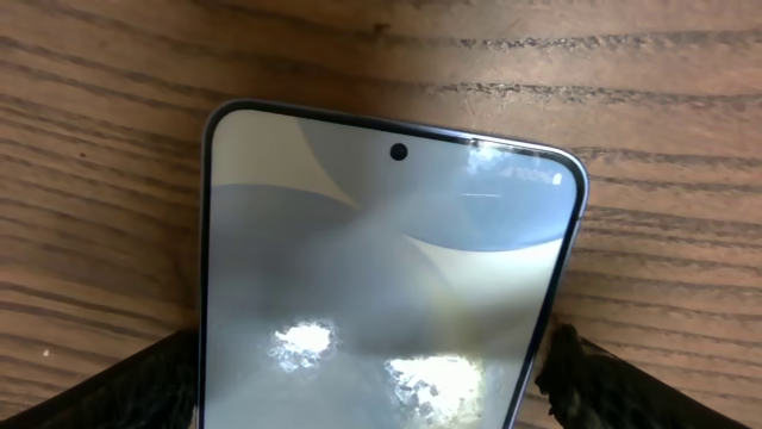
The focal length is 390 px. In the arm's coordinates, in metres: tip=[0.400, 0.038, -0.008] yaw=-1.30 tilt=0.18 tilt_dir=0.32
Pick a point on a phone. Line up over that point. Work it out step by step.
Phone: at (381, 262)
Spot straight below the gripper: (378, 352)
Offset right in the image ≈ 0.000 m
Offset up in the image ≈ 0.026 m
Image right, in the arm's axes = (cos(yaw), sin(yaw)) = (cos(-1.30), sin(-1.30)) = (0.267, -0.964)
Image up, in the arm's axes = (-sin(yaw), cos(yaw)) = (0.964, 0.267)
Move = offset right × image right + offset up × image up = 0.000 × (0.267, -0.964) + 0.026 × (0.964, 0.267) = (0.025, 0.007) m
Goal = tip + move = (0.400, 0.038) + (0.025, 0.007) = (0.425, 0.045) m
Length of the move = √(0.025² + 0.007²) = 0.026 m
Lined up to begin with (within 0.02 m)? 0.026 ≥ 0.02, so no
